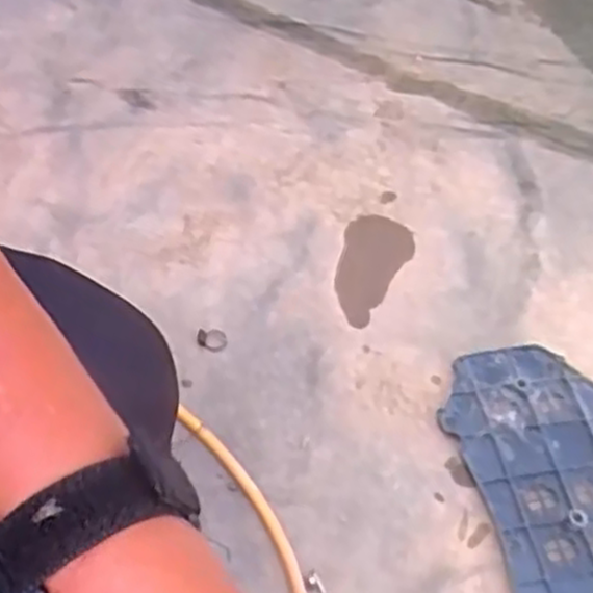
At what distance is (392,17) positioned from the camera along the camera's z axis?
1185mm

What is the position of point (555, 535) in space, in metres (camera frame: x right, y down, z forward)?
(0.221, 0.207, 0.740)

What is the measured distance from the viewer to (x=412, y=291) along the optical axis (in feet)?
2.960

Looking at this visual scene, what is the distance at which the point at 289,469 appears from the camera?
77.7 cm

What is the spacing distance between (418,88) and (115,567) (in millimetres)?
977

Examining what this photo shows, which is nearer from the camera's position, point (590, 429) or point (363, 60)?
point (590, 429)

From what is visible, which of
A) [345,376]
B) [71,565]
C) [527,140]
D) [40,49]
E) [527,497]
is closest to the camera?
[71,565]

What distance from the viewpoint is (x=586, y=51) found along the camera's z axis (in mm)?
1108

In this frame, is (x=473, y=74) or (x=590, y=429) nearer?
(x=590, y=429)

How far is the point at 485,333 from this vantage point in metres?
0.864

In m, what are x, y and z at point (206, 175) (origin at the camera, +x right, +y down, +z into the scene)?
(-0.114, -0.151, 1.025)

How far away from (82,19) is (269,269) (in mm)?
558

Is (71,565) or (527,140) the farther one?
(527,140)

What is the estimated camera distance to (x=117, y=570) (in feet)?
0.672

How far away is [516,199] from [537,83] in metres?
0.203

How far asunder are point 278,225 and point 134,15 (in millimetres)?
469

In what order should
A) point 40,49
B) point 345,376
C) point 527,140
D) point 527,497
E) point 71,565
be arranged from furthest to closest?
point 40,49 → point 527,140 → point 345,376 → point 527,497 → point 71,565

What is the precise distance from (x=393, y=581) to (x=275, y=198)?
468 mm

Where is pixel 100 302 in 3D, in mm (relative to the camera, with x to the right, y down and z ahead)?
(-90, 3, 367)

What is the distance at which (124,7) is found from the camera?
122.8 centimetres

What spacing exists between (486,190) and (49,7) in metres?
0.712

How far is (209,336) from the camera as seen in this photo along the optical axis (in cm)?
84.9

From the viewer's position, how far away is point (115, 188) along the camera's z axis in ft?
3.264
